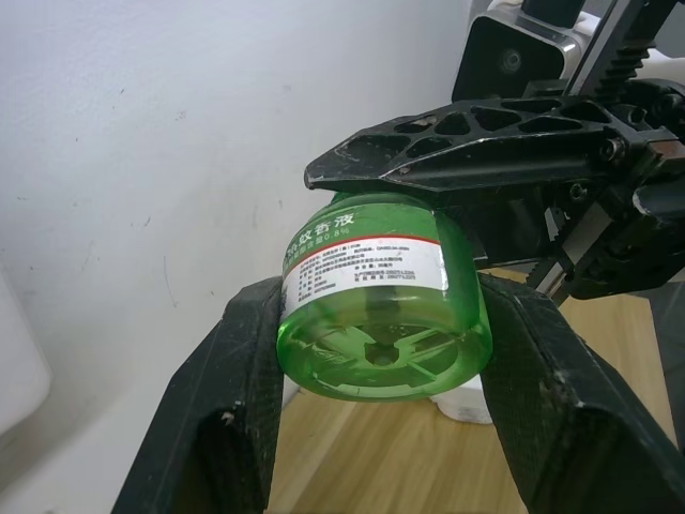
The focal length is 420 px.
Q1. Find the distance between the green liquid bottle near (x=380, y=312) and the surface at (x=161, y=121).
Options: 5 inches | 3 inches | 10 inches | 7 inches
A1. 10 inches

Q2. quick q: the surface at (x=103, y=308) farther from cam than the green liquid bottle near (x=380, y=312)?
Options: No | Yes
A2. Yes

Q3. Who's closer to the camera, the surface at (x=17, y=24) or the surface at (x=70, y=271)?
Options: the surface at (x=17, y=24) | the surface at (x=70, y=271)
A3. the surface at (x=17, y=24)

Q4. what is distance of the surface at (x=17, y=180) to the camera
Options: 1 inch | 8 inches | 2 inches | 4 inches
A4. 8 inches

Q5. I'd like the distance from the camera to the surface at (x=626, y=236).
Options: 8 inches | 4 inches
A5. 4 inches

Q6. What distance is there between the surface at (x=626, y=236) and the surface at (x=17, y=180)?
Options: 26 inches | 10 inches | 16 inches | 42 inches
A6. 10 inches

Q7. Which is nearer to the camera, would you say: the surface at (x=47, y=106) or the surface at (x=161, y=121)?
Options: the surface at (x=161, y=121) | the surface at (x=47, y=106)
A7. the surface at (x=47, y=106)

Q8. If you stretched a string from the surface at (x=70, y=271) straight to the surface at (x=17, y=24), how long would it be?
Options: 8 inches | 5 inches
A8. 5 inches

